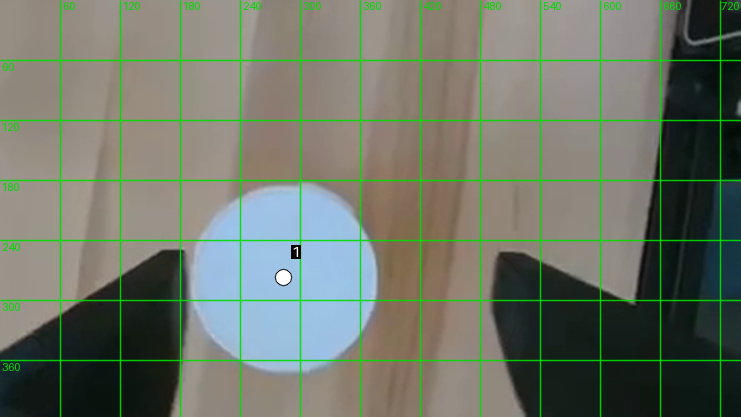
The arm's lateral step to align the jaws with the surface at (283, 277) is 1 cm left.
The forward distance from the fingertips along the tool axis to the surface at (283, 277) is 5 cm.
